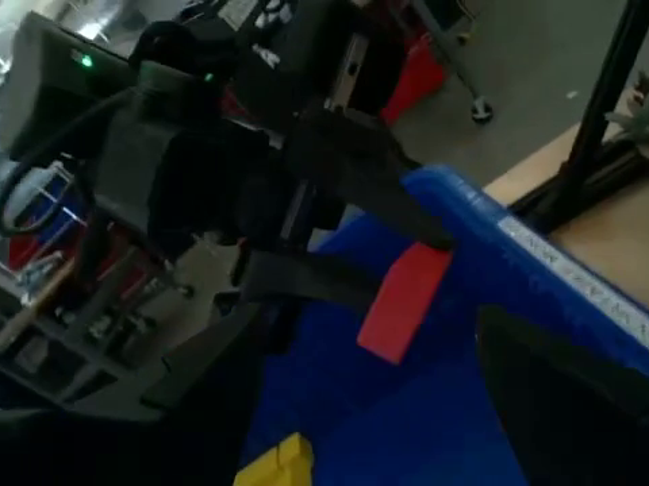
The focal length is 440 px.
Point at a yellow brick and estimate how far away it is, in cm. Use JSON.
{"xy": [296, 447], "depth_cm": 50.4}
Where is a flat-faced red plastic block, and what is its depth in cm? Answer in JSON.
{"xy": [417, 272], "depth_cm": 17.1}
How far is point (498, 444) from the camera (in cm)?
38.6
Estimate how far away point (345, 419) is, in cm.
51.8
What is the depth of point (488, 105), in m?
2.545
